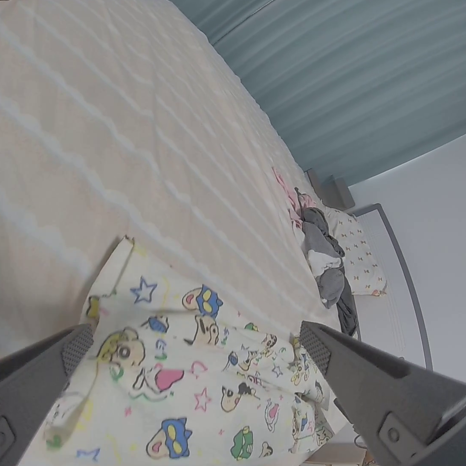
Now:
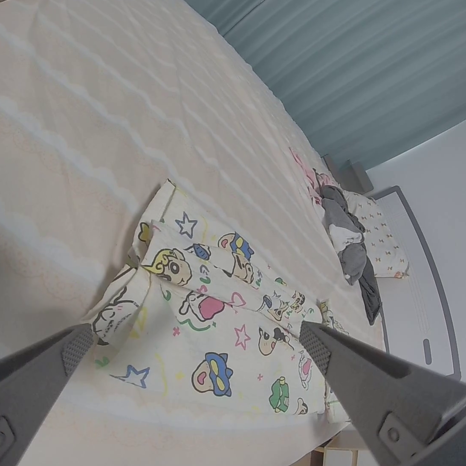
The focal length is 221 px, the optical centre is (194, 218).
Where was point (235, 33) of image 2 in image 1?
[226, 42]
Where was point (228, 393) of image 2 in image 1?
[185, 453]
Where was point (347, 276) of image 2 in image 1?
[324, 301]
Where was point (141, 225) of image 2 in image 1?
[90, 300]
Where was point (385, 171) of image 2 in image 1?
[368, 188]
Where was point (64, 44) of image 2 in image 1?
[22, 61]
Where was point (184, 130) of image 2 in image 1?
[154, 162]
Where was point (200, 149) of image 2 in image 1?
[171, 185]
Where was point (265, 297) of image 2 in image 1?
[231, 355]
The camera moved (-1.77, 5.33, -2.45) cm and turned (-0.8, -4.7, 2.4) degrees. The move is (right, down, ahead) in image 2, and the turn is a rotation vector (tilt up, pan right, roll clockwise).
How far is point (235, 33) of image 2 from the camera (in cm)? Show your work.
Same point in image 1: (226, 42)
Lens distortion: too large to triangulate
Estimated depth ≈ 106.0 cm
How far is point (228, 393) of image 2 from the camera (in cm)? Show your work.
Same point in image 1: (185, 453)
Lens distortion: too large to triangulate
Estimated depth ≈ 16.7 cm
